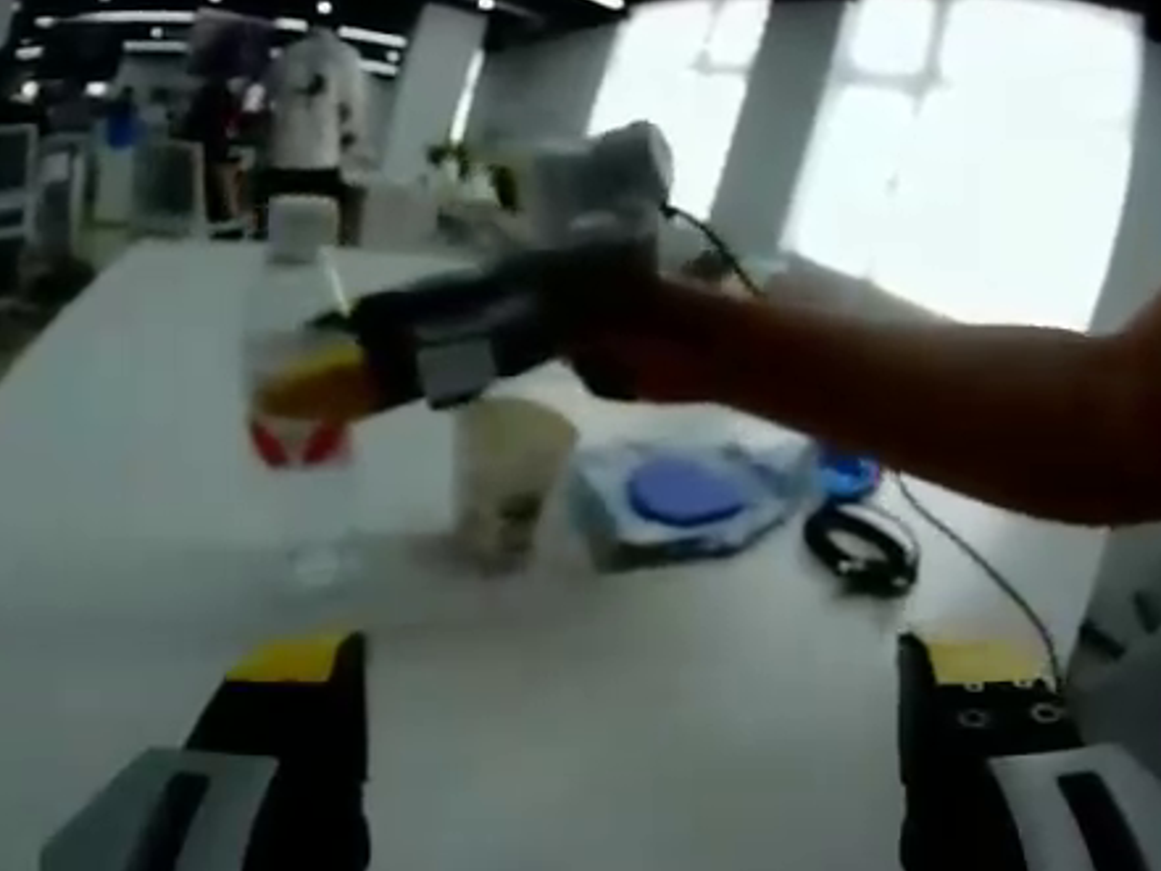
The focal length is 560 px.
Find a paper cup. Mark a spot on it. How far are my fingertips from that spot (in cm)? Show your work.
Where the fingertips would meet: at (616, 618), depth ≈ 12.4 cm
Paper cup: at (514, 443), depth ≈ 28.9 cm
Ahead = object depth − fingertip depth = 28.9 − 12.4 = 16.5 cm
Right of the fingertips ≈ -5.7 cm
Down from the fingertips ≈ -2.9 cm
Distance = √(ahead² + right² + down²) = √(16.5² + (-5.7)² + (-2.9)²) = 17.7 cm
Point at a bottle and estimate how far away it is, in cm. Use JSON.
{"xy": [304, 456], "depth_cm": 21.2}
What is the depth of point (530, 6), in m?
4.517
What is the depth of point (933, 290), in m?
2.333
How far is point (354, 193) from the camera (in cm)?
266.3
